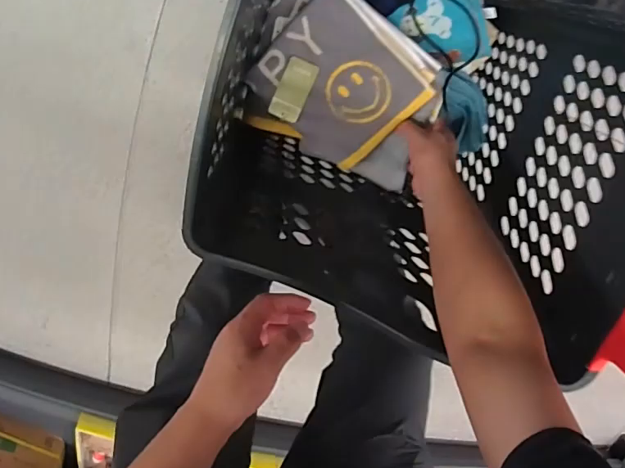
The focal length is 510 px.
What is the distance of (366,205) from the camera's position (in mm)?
754

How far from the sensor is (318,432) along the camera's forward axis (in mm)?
589

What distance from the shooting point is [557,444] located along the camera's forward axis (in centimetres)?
28.6

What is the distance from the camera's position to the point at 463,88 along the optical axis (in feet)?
2.39

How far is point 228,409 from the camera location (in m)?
0.38

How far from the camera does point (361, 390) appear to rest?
593 mm

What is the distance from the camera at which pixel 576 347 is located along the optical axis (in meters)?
0.48

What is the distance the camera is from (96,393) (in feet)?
4.81

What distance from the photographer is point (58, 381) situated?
144.1 cm
